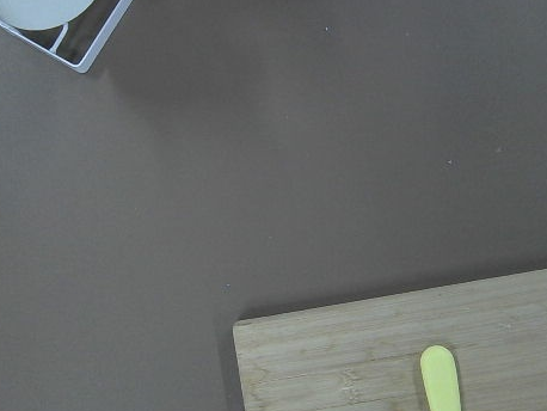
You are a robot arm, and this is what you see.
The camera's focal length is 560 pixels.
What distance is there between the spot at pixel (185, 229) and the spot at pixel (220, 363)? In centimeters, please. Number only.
9.7
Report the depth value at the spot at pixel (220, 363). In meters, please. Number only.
0.392
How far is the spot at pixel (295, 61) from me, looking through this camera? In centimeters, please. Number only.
41.5
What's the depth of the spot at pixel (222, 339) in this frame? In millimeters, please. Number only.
394
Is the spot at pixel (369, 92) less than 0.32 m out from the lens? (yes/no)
No.
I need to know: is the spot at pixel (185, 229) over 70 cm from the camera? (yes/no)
No.
